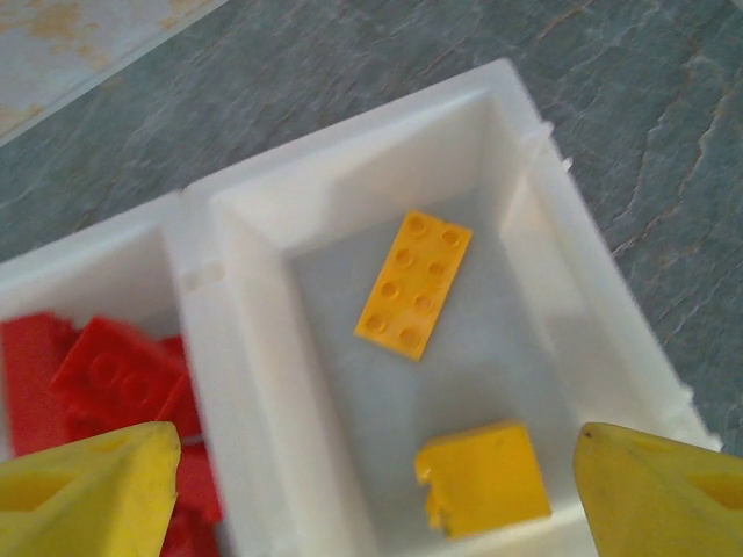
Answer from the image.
Question: Which is farther from the robot gripper's fingertips: the flat yellow brick near (x=415, y=283), or the white tray near (x=238, y=348)?
Answer: The flat yellow brick.

Question: Which horizontal direction in the frame leads the chunkier yellow brick near (x=487, y=478) to the white tray near (x=238, y=348)?
Answer: Left.

Question: The flat yellow brick near (x=415, y=283) won't move. To reach it, does the chunkier yellow brick near (x=487, y=478) go up or down in the image?
Answer: Up.

